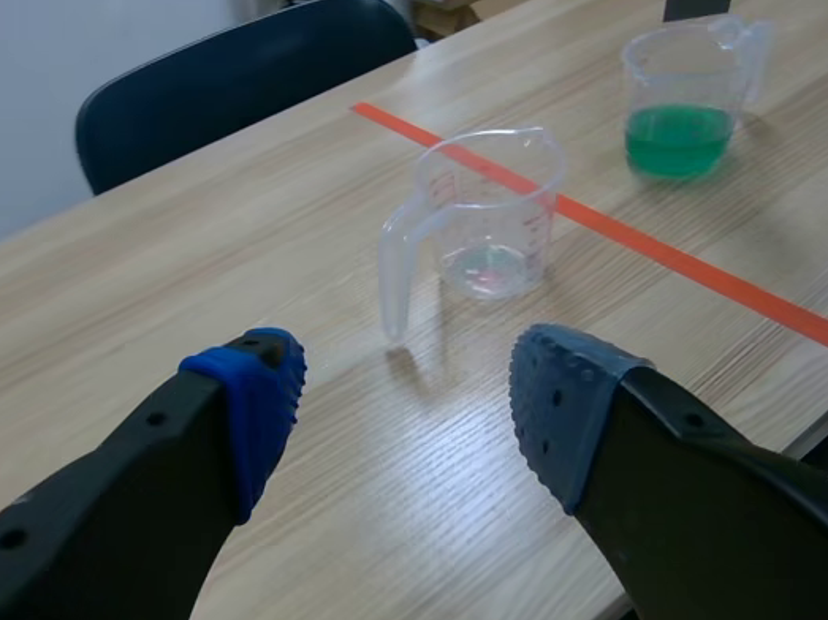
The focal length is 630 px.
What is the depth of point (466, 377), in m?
0.380
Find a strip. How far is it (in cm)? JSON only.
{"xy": [808, 325], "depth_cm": 36.0}
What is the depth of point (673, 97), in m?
0.446
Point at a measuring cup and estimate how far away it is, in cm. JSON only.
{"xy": [488, 230], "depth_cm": 37.1}
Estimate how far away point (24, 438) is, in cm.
41.0
